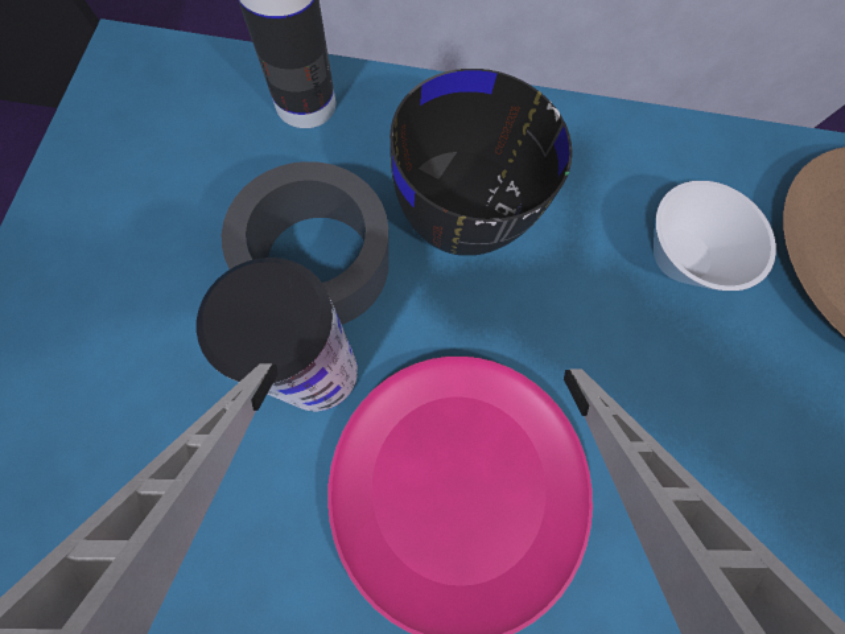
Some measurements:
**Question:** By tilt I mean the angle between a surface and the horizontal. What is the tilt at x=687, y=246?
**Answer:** 0 deg

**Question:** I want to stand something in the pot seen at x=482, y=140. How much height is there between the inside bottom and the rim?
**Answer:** 68 millimeters

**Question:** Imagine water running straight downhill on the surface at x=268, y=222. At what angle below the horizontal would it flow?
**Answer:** 90 deg

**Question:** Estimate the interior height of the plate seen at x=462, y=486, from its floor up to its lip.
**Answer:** 11 millimeters

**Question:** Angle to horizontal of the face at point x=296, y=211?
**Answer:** 90 deg

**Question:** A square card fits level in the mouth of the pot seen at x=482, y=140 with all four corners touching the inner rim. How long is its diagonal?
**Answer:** 113 millimeters

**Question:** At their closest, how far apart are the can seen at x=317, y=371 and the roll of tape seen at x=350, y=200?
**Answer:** 5 millimeters

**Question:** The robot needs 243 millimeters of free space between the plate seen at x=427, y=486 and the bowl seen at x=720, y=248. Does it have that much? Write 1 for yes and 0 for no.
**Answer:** 0

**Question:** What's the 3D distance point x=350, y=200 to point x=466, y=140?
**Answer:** 118 millimeters

